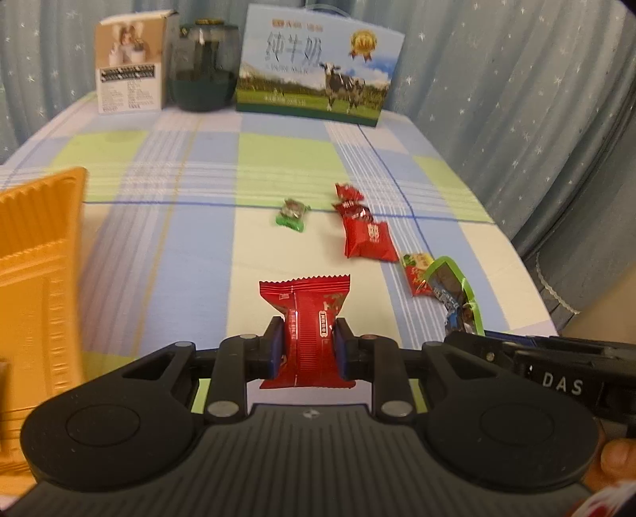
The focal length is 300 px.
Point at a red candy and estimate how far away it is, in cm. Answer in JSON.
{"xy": [306, 318], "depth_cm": 14.1}
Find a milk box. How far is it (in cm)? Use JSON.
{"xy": [318, 72], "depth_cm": 45.0}
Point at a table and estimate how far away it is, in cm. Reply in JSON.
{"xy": [191, 255], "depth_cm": 26.0}
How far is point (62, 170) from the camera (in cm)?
29.7
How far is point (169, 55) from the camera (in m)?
0.40
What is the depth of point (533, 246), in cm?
113.4
